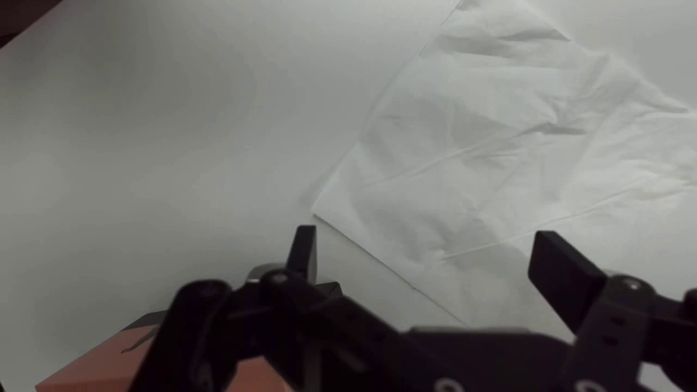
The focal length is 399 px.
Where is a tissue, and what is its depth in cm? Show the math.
Location: (491, 158)
Endpoints: (428, 295), (600, 53)
Apparent size = √((600 - 428)² + (295 - 53)²) = 297 px
True size ≈ 22.5 cm
Depth = focal length × true size / apparent size = 399 × 22.5 / 297 = 30.2 cm
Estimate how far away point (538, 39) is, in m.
0.283
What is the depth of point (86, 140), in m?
0.415
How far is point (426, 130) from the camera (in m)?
0.318
